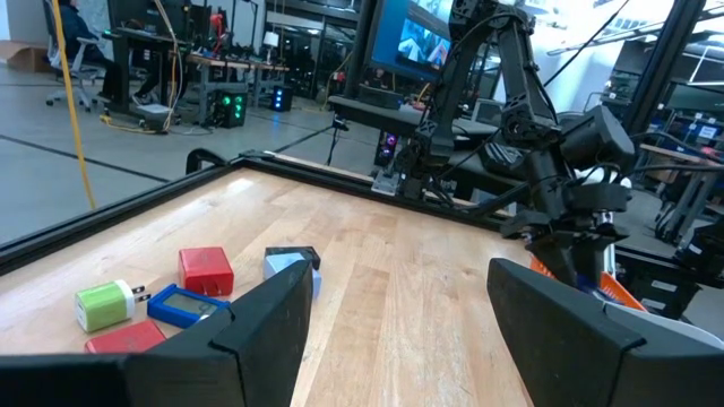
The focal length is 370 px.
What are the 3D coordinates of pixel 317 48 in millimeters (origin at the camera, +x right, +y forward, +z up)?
(-622, 4765, 2085)

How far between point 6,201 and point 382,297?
8.331ft

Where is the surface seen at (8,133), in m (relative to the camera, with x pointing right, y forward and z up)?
(-2.868, 2.920, 0.594)

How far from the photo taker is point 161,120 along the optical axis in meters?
3.70

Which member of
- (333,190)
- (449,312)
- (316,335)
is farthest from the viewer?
(333,190)

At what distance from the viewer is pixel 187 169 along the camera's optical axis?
71.7 cm

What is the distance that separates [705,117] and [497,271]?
16.859ft

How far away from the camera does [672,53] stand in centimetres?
60.8

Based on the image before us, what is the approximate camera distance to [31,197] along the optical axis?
6.916 feet

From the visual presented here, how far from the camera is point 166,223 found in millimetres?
492

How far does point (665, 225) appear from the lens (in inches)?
149.45

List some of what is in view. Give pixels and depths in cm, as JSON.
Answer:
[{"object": "green block", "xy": [106, 304], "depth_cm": 29.6}]

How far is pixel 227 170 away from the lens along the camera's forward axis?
2.361ft

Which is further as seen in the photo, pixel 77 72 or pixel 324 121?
pixel 324 121

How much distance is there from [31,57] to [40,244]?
6025 millimetres

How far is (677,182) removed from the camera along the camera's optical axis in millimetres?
3977

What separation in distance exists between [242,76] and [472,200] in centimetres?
443.5

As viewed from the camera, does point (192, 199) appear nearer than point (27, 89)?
Yes
